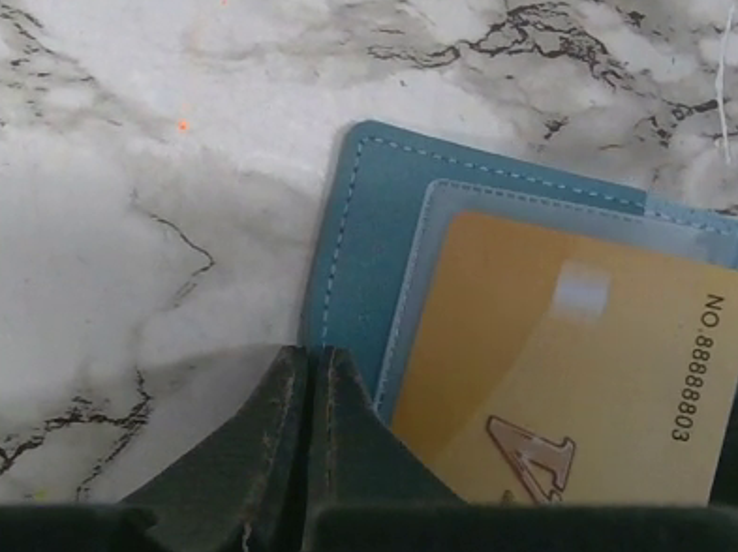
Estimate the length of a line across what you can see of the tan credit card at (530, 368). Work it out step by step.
Physical size ≈ 5.2 cm
Edge pixels: (415, 341), (727, 415)
Size in pixels = √((727 - 415)² + (415 - 341)²) = 321 px
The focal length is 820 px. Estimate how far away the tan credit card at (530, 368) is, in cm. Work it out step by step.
Depth = focal length · physical size / size in pixels = 820 · 5.2 / 321 = 13.3 cm
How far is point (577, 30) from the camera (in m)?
0.182
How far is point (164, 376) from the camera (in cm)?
14.2
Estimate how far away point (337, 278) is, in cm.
15.4
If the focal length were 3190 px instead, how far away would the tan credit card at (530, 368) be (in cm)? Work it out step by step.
Depth = focal length · physical size / size in pixels = 3190 · 5.2 / 321 = 51.7 cm
